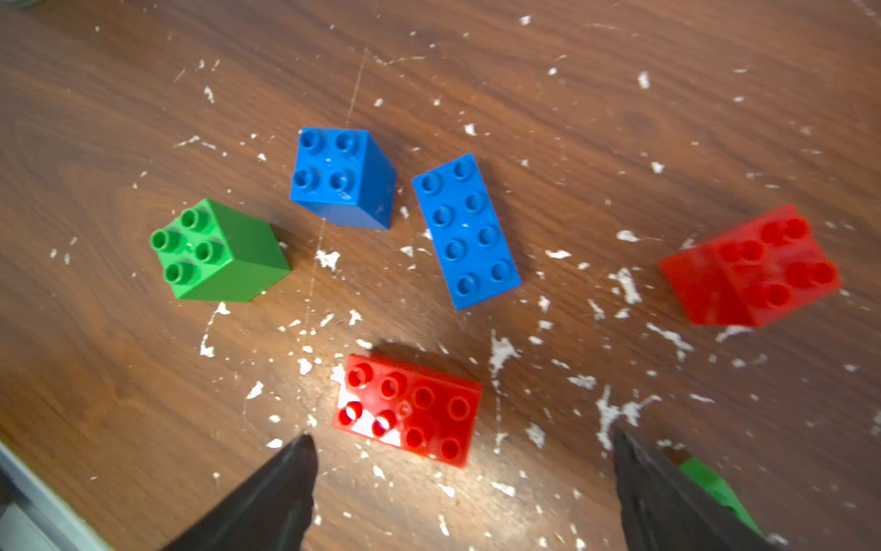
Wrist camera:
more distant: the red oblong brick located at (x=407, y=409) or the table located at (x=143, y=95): The table
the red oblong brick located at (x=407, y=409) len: 6.5 centimeters
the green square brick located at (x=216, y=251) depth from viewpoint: 13.6 centimeters
